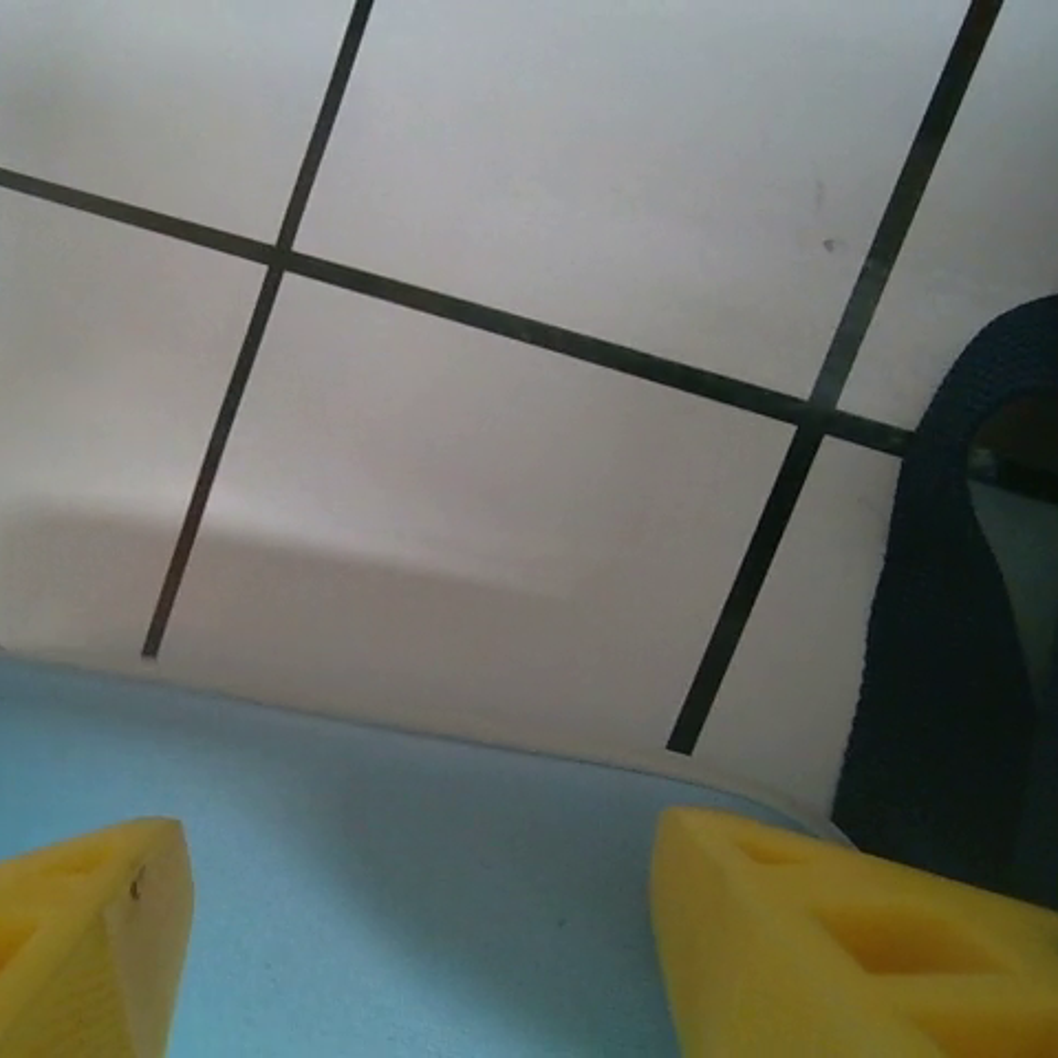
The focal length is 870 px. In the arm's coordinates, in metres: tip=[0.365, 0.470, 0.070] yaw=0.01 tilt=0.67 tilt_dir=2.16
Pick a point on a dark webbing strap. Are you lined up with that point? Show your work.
Dark webbing strap: at (920, 594)
Where the gripper would land, going straight down: (498, 808)
Error right in the image ≈ 0.053 m
Error up in the image ≈ 0.027 m
Image right, in the arm's axes = (cos(yaw), sin(yaw)) = (cos(0.01), sin(0.01)) = (1.000, 0.010)
Image up, in the arm's axes = (-sin(yaw), cos(yaw)) = (-0.010, 1.000)
Move = error right × image right + error up × image up = 0.053 × (1.000, 0.010) + 0.027 × (-0.010, 1.000) = (0.053, 0.028) m
Target = tip + move = (0.365, 0.470) + (0.053, 0.028) = (0.418, 0.498) m
Length of the move = √(0.053² + 0.028²) = 0.060 m
Lined up (within 0.02 m)? 0.060 ≥ 0.02, so no
